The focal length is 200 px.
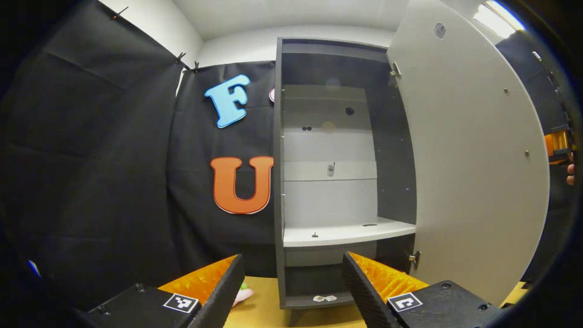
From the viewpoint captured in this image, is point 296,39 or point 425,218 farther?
point 296,39

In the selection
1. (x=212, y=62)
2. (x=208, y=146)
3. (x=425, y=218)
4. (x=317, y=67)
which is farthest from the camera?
(x=212, y=62)

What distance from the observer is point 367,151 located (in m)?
0.673

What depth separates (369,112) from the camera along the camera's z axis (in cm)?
69.3

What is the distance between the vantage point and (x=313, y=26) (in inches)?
56.53

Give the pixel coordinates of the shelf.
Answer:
(348, 231)

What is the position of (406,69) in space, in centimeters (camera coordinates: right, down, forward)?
(30.1, -29.0, 39.4)

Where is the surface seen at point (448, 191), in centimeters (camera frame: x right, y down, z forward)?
(31.0, 5.9, 28.9)

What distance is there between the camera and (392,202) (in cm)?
54.1

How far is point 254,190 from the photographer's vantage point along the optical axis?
0.802 meters

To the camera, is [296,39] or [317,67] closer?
[296,39]

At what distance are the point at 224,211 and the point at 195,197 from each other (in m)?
0.159

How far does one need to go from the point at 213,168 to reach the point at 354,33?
1.812m

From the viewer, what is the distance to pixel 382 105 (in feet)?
1.916

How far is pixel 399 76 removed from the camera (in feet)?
1.423

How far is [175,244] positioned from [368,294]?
3.167 ft

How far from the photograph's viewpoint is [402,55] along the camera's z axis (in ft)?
1.289

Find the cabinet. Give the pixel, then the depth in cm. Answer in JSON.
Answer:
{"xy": [335, 175], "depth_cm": 66.3}

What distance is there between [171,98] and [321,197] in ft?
2.930
